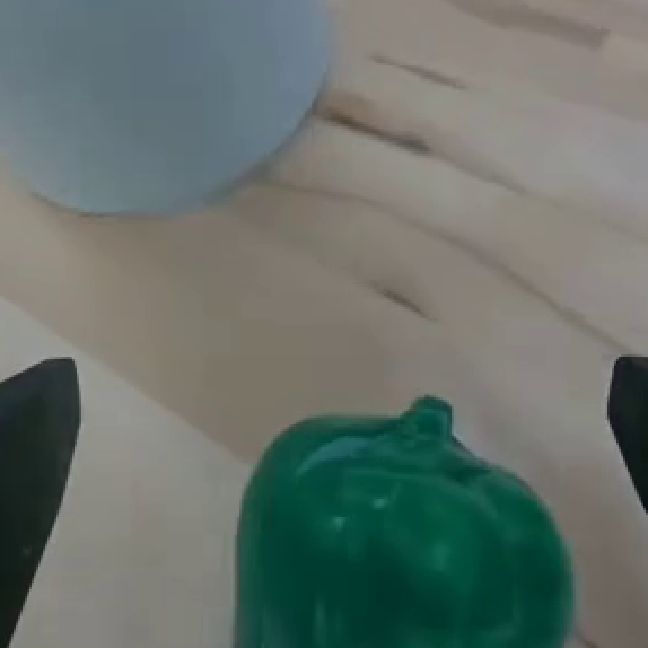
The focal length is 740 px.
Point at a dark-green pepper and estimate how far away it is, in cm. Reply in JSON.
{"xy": [400, 538], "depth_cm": 9.3}
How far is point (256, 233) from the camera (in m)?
0.170
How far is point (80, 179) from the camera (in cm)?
16.8
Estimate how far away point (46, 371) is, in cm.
9.9
